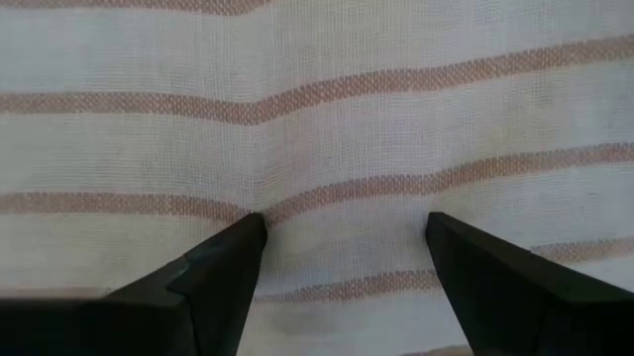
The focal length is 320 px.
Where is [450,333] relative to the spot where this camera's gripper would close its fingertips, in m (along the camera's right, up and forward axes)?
(0.037, -0.036, 0.003)

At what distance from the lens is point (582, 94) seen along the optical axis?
3.98 inches

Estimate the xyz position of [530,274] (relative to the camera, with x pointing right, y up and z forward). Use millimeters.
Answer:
(44, -19, 65)

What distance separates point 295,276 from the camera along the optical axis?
0.11 m

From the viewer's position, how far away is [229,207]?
0.10 metres

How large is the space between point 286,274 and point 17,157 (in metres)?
0.10

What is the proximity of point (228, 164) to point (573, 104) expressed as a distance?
11.2 centimetres

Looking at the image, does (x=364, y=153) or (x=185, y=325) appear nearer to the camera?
(x=185, y=325)

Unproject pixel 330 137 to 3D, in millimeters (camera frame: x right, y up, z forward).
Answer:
(5, 13, 102)

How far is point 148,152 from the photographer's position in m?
0.10

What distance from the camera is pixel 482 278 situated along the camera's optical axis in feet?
0.25

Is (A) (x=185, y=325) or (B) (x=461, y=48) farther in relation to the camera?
(B) (x=461, y=48)

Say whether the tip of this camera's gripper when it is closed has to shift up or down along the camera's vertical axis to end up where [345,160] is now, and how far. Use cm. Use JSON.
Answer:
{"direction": "up", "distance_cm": 2.4}

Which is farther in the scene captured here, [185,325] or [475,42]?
[475,42]

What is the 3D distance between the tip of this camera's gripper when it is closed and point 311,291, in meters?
0.02

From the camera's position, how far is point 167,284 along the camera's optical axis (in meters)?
0.06

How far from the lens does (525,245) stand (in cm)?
10.8

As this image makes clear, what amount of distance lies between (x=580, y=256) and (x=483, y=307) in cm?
5.9

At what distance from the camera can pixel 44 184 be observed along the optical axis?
0.341 ft

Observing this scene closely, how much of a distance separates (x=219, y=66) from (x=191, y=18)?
16mm

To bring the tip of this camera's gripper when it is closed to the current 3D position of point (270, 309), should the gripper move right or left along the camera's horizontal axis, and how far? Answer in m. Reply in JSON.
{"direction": "left", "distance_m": 0.025}

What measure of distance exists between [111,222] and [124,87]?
0.145 feet

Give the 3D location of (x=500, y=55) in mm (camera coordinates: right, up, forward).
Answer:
(58, 38, 99)

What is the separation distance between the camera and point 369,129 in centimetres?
10.2

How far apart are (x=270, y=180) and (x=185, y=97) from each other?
37 millimetres
